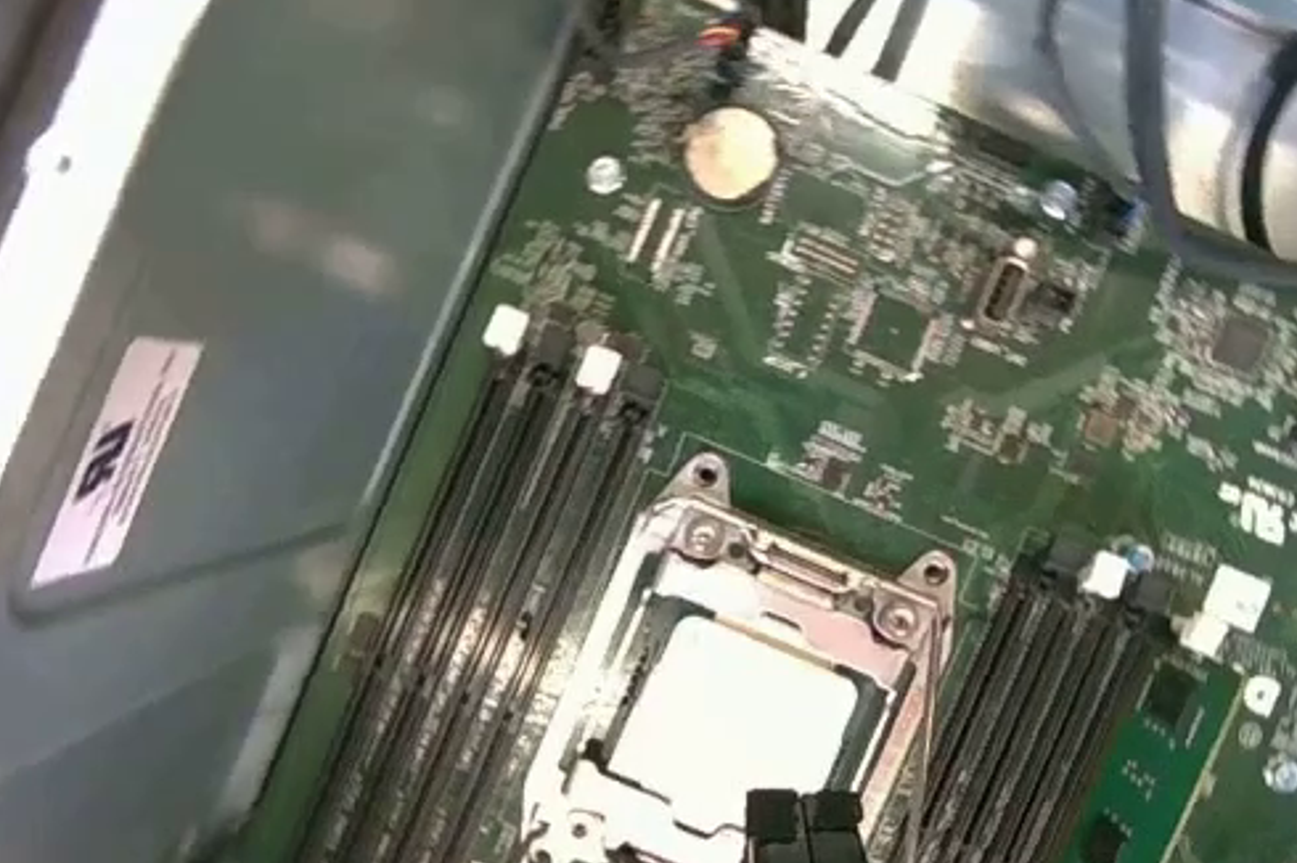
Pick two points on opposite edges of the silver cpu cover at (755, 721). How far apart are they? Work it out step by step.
Physical size ≈ 7.5 cm
Edges: (582, 650), (896, 779)
Size in pixels = sqrt((896 - 582)^2 + (779 - 650)^2) = 339 px
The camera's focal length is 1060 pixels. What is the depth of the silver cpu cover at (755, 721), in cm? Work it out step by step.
Depth = focal length * physical size / size in pixels = 1060 * 7.5 / 339 = 23.5 cm
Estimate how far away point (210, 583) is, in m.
0.163
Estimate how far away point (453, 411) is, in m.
0.231
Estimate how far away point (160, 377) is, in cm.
12.2
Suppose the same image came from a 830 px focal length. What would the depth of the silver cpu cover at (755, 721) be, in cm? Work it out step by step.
Depth = focal length * physical size / size in pixels = 830 * 7.5 / 339 = 18.4 cm
